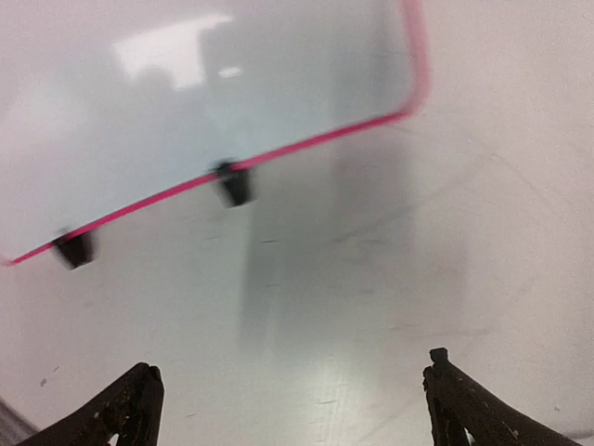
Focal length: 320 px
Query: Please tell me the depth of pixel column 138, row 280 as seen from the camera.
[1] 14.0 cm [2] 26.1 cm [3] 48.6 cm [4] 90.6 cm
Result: 2
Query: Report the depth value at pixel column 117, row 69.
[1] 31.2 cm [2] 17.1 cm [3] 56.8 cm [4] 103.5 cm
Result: 2
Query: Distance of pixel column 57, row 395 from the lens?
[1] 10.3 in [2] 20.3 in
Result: 1
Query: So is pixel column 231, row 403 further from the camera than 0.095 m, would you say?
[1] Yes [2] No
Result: 1
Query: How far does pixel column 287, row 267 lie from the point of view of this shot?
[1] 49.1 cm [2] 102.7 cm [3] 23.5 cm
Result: 3
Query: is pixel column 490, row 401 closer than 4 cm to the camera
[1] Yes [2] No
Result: 2
